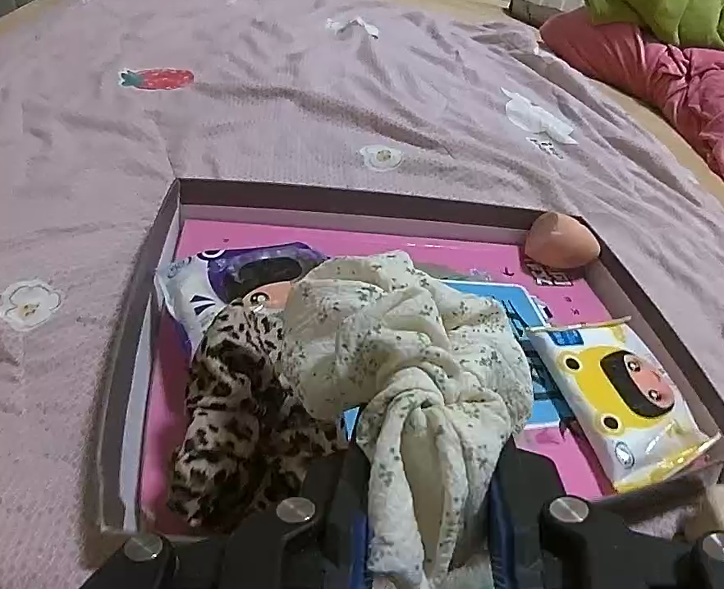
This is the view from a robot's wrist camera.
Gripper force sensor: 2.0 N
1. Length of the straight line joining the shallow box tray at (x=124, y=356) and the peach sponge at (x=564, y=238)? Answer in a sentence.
The actual distance between the shallow box tray at (x=124, y=356) and the peach sponge at (x=564, y=238) is close to 28.4 cm.
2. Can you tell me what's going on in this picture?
A gripper holds a cream floral fabric item over a shallow box with a pink base, which contains a leopard-print cloth item, small cartoon-face packs and a peach-coloured sponge, all on pinkish patterned bedding.
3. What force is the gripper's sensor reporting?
2.0 N
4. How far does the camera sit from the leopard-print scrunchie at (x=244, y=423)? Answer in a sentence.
The picture puts the leopard-print scrunchie at (x=244, y=423) at a depth of 16.7 cm.
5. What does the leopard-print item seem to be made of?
Soft fabric
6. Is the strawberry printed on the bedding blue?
No, it's red.
